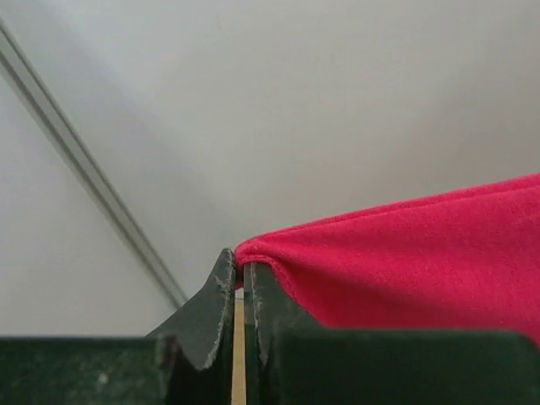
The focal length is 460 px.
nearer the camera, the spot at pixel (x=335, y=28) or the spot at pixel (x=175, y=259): The spot at pixel (x=335, y=28)
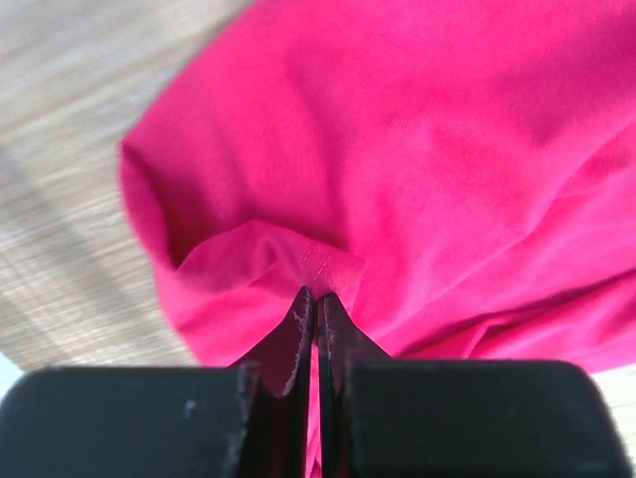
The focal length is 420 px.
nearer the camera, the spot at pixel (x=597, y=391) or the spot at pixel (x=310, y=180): The spot at pixel (x=597, y=391)
